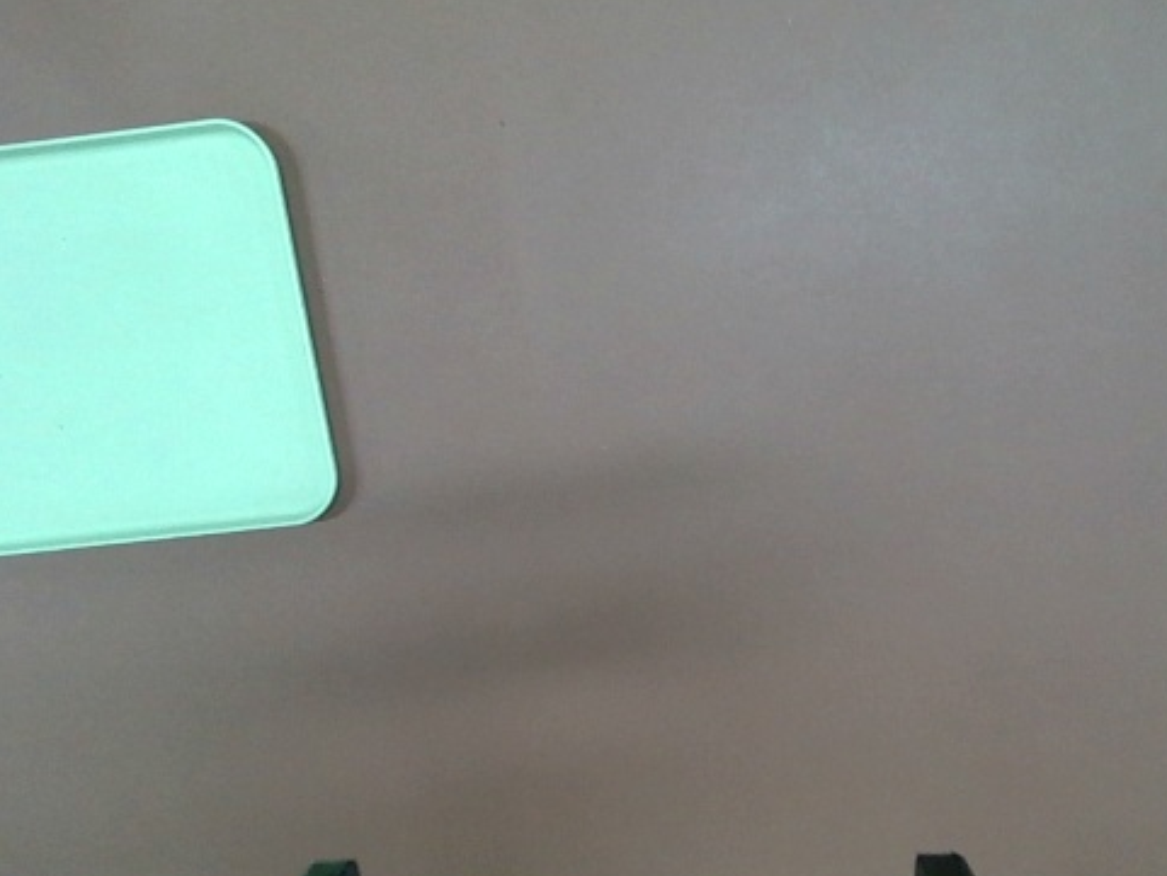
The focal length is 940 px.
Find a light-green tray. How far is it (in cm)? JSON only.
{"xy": [122, 377], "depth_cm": 63.4}
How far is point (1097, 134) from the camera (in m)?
0.581
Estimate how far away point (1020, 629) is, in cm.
65.7
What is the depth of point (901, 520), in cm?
64.2
